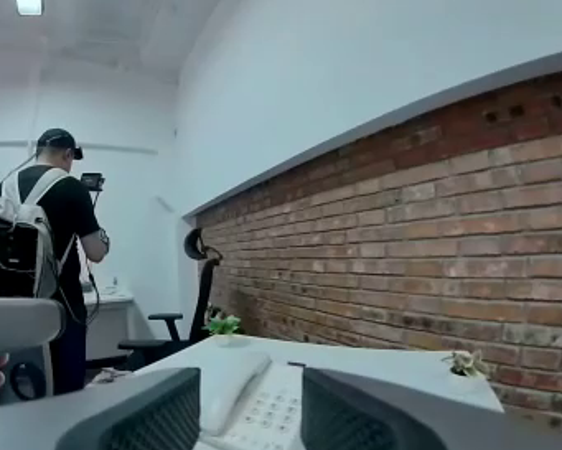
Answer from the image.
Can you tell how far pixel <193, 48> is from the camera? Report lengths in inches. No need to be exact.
84 in

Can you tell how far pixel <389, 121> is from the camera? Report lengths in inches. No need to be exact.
29 in

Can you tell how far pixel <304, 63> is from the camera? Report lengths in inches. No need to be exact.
37 in

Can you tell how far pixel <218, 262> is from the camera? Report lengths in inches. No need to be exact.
52 in

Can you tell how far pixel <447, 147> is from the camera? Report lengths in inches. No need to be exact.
27 in

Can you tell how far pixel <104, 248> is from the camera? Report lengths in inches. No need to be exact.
35 in

